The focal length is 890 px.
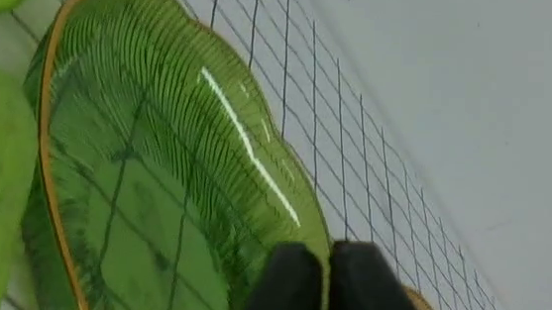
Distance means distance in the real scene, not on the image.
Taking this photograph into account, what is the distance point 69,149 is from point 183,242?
0.301 ft

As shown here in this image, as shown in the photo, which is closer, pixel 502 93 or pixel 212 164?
pixel 212 164

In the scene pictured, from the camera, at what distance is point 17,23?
15.00 inches

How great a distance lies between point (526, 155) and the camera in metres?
0.935

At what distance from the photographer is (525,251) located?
102.6cm

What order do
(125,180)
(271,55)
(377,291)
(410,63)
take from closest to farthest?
(377,291), (125,180), (271,55), (410,63)

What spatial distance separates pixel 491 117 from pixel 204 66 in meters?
0.503

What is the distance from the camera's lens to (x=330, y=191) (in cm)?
70.8

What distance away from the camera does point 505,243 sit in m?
1.022

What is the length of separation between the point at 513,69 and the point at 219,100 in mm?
470

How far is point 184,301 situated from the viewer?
434 mm

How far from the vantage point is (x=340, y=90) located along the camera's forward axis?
0.845 metres

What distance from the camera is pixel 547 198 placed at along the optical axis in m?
0.971

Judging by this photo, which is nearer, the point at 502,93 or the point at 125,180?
the point at 125,180

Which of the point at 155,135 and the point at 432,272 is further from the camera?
the point at 432,272

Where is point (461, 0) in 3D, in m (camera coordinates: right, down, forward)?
(0.174, -0.145, 0.825)

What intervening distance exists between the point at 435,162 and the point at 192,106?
52.1 centimetres

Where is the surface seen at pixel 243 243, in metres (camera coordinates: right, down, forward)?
(-0.018, 0.048, 0.495)

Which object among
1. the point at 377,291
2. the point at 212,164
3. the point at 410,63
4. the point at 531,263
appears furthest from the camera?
the point at 531,263

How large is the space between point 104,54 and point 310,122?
31.4cm

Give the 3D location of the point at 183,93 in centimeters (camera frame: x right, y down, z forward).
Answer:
(-4.9, -3.3, 47.3)

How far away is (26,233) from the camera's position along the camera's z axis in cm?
31.2

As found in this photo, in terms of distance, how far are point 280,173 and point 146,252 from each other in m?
0.110
